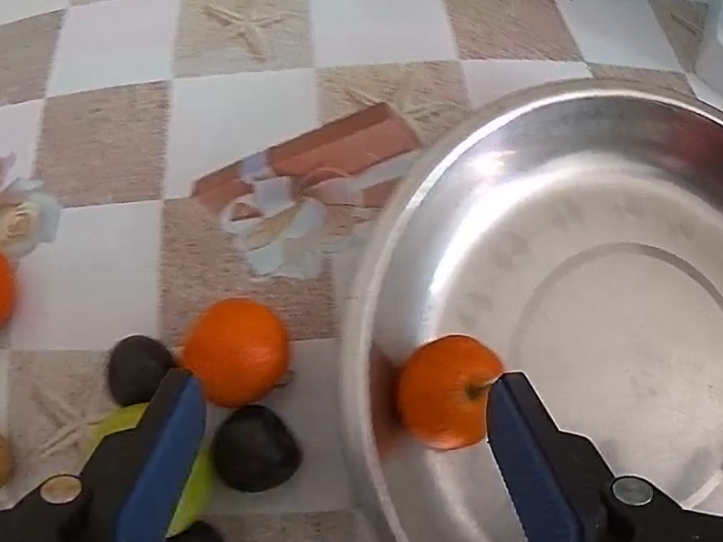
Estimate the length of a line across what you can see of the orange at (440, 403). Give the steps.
True span ~ 3.7 cm
Edges: (429, 447), (459, 335)
Span in the image = sqrt((459 - 429)**2 + (447 - 335)**2) = 116 px
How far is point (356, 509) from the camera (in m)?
0.17
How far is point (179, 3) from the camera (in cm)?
26.4
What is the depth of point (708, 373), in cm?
19.0
